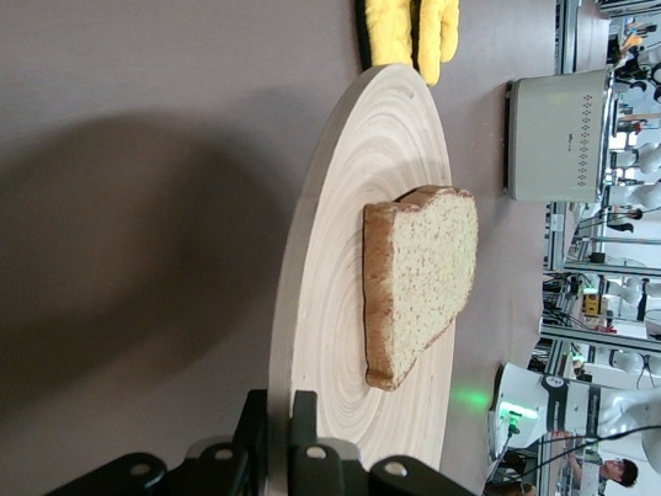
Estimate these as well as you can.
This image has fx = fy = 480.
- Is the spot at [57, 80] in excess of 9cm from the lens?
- Yep
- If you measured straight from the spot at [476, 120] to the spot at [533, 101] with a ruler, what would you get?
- Around 19.4cm.
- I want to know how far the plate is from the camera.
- The plate sits about 20.2cm away.
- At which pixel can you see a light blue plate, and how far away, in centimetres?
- I can't see the light blue plate here.
